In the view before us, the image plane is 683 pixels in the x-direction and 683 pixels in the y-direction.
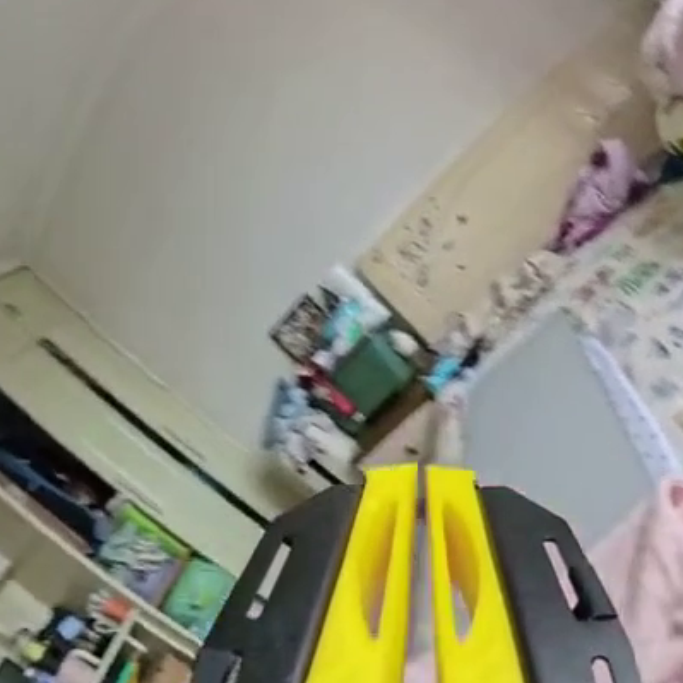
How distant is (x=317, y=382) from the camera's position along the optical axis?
2.326m

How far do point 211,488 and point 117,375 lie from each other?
0.879m

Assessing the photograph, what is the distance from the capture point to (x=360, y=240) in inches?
96.23

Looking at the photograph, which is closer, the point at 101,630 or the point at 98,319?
the point at 101,630

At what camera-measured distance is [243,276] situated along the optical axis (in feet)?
8.636

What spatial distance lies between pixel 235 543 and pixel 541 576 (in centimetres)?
265.8

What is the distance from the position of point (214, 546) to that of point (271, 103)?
2.239m

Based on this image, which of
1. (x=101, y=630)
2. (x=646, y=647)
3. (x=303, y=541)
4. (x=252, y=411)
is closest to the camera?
(x=303, y=541)

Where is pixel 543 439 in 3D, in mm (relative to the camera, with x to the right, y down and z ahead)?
(444, 201, 989)

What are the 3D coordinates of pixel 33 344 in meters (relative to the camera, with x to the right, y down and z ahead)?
(-1.748, -0.079, 2.539)

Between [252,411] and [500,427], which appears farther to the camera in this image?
[252,411]

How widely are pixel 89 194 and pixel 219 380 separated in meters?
1.345

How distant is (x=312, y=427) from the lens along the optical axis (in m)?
2.283

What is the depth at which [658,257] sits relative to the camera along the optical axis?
3.975ft

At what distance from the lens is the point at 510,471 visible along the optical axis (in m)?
1.001

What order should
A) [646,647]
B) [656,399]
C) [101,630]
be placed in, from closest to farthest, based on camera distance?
[646,647] < [656,399] < [101,630]

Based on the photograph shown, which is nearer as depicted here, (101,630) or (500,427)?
(500,427)

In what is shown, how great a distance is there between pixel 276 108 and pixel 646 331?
2033mm

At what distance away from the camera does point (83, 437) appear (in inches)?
92.40

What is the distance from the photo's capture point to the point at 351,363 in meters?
2.248

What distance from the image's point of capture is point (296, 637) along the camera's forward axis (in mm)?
67

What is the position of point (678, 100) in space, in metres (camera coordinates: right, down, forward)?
(1.013, -0.860, 1.271)

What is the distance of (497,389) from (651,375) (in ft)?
2.061
